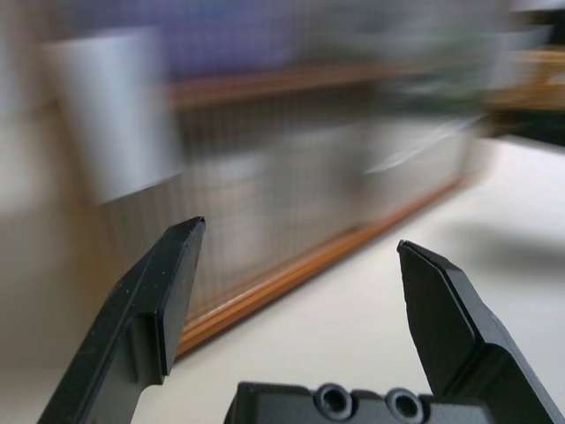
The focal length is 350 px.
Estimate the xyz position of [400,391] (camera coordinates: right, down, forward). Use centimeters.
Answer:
(2.1, 3.2, 6.2)

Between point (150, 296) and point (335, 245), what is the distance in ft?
0.72

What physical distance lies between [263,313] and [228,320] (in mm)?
26

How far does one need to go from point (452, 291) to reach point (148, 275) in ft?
0.23

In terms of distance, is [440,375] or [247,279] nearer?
[440,375]

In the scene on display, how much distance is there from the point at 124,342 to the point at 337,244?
0.745ft

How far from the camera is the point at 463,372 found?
73 mm

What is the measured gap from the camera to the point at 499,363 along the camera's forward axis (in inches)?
2.68

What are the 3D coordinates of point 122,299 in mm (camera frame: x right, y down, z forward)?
(-32, 17, 69)

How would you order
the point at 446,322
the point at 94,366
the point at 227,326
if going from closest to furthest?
the point at 94,366, the point at 446,322, the point at 227,326

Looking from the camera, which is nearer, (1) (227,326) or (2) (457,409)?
(2) (457,409)

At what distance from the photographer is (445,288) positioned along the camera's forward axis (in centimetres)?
8.2

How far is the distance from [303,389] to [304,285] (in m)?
0.20

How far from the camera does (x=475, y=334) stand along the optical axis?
0.232 ft

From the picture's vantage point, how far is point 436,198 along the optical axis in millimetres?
379

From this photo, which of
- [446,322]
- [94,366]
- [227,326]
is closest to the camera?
[94,366]

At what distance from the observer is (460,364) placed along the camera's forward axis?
7.3 cm

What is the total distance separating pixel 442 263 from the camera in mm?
90

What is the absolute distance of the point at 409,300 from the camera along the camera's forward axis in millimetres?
103

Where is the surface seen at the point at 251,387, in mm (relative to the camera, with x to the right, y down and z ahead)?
(-5, 30, 60)

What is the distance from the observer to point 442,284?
0.275ft

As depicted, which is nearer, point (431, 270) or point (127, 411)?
point (127, 411)

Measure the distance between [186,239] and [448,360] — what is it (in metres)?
0.07
